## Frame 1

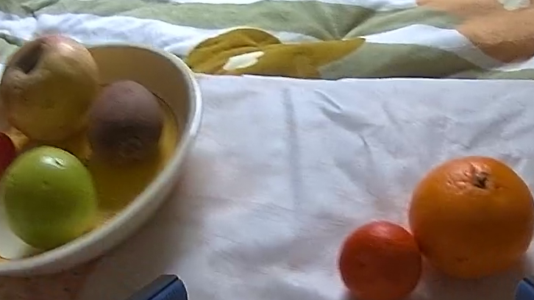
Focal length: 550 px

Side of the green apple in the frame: left.
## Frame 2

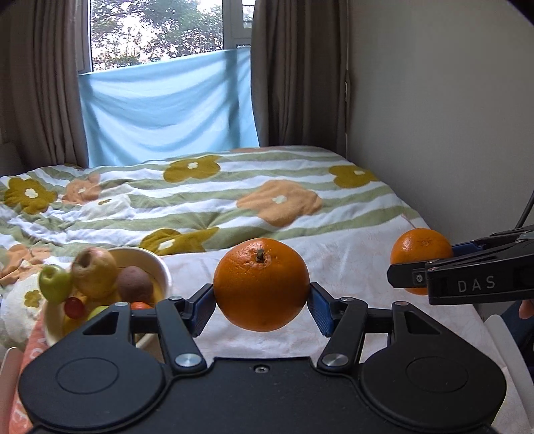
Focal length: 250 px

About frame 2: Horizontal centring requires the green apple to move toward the right.
